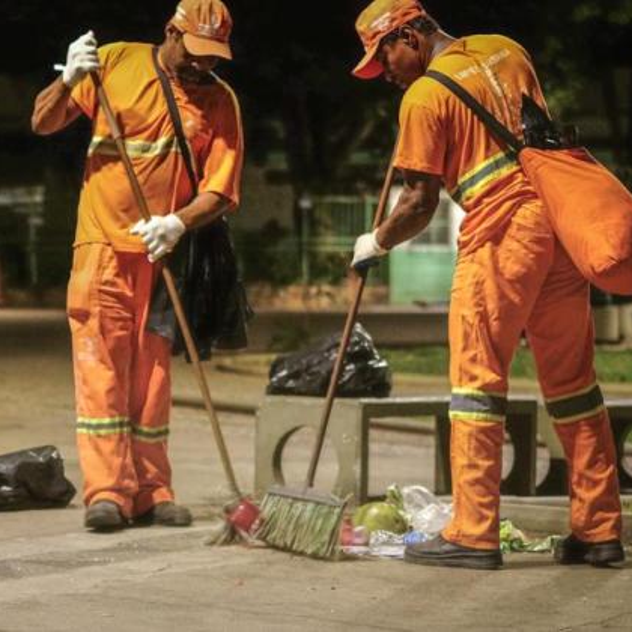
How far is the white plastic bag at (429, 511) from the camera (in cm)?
771.5
